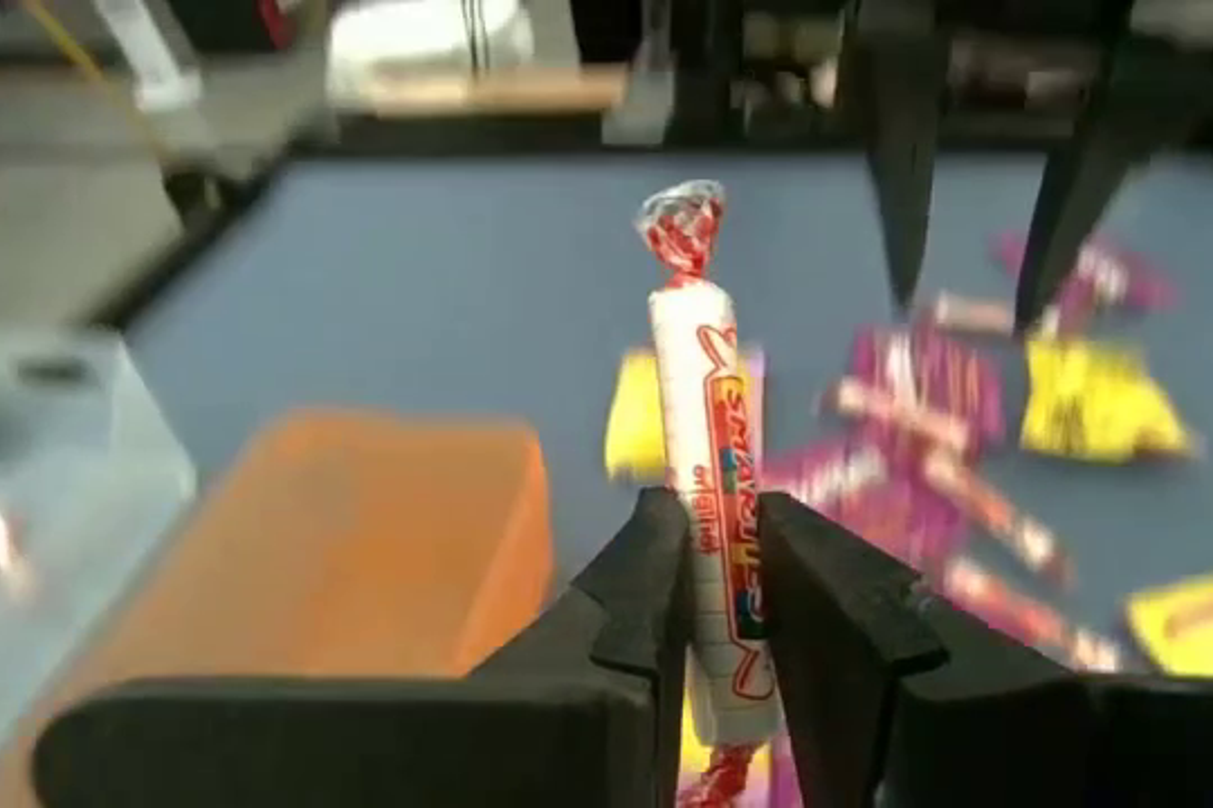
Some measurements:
Operator: please estimate depth for the candy stick at pixel [1023, 535]
[inches] Round it. Digits only.
Robot: 12
Operator: How far away does the yellow packet at pixel [1099, 418] sit from the point where this was shot in inches? Round it. Digits only.
Robot: 13
